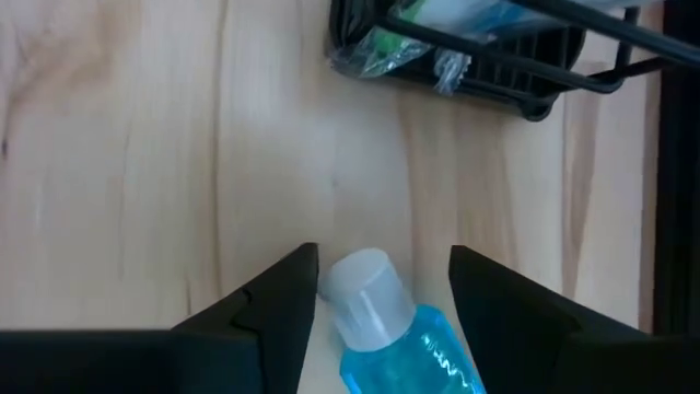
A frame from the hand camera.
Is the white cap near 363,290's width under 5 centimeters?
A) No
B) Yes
B
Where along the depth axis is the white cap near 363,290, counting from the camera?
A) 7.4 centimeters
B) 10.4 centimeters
B
